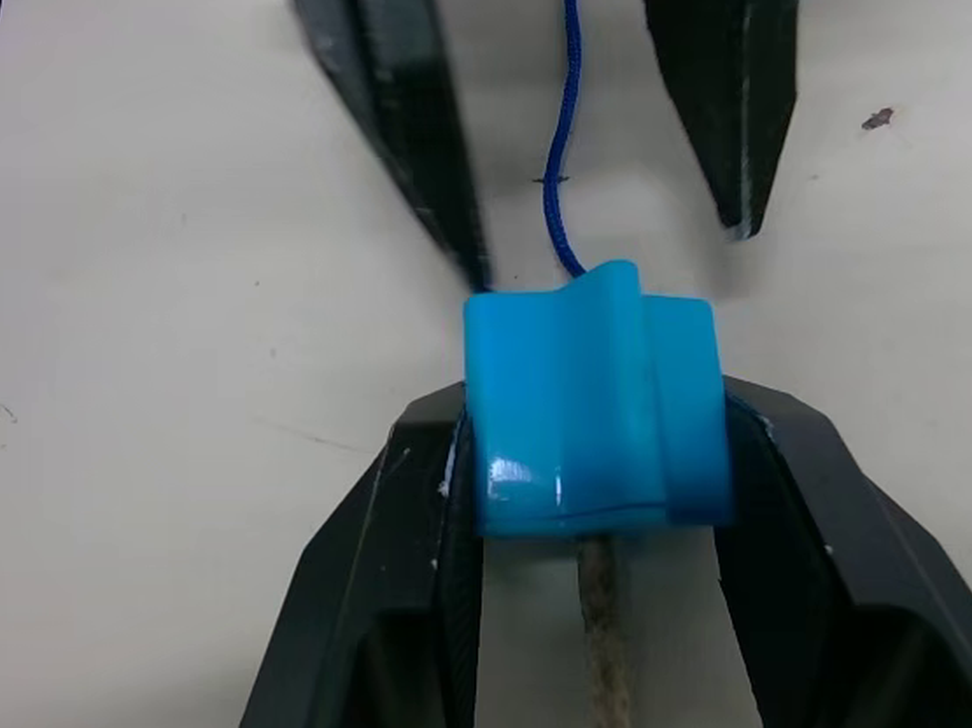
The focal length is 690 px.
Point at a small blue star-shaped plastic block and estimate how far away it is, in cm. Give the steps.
Pixel: (592, 375)
Endpoints: (584, 274), (607, 530)
Span in pixels = √((607 - 584)² + (530 - 274)²) = 257 px
Real span ≈ 3.0 cm
Distance from the camera = focal length · real span / span in pixels = 690 · 3.0 / 257 = 8.1 cm
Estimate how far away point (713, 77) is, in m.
0.09
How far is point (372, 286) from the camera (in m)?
0.12
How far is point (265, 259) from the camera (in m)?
0.12
